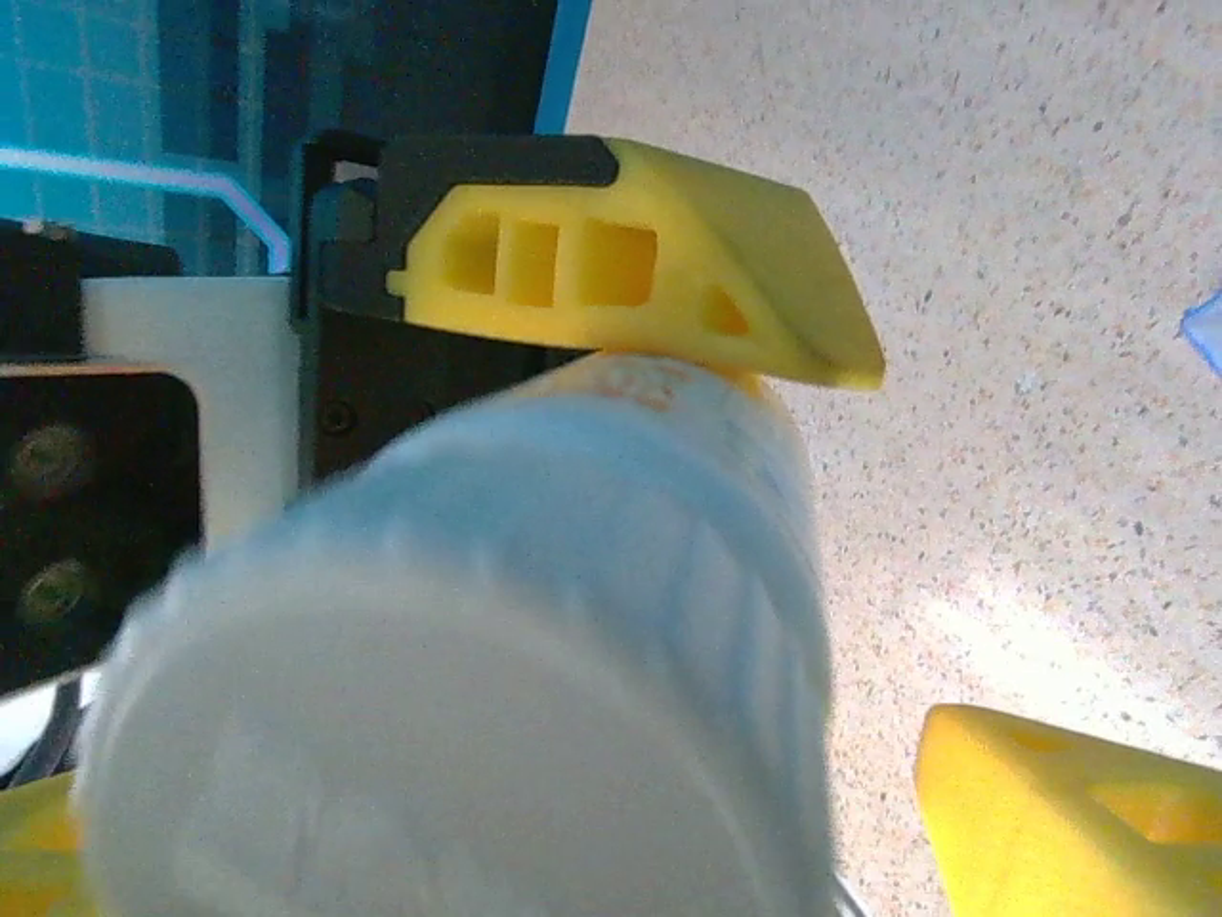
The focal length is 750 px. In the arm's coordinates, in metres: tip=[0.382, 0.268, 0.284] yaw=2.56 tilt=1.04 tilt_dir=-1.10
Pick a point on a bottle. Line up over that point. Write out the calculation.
Bottle: at (497, 631)
Going straight down, the gripper lands: right of the picture
Offset right in the picture ≈ 0.046 m, after correcting for the viewing angle (in raw pixels, the point is left of the landing spot)
Offset up in the picture ≈ 0.029 m
Picture right, in the arm's axes = (cos(yaw), sin(yaw)) = (cos(2.56), sin(2.56)) = (-0.836, 0.549)
Picture up, in the arm's axes = (-sin(yaw), cos(yaw)) = (-0.549, -0.836)
Move = offset right × picture right + offset up × picture up = 0.046 × (-0.836, 0.549) + 0.029 × (-0.549, -0.836) = (-0.054, 0.001) m
Goal = tip + move = (0.382, 0.268) + (-0.054, 0.001) = (0.328, 0.269) m
Length of the move = √((-0.054)² + 0.001²) = 0.054 m
Lined up before the move (within 0.02 m)? 0.054 ≥ 0.02, so no
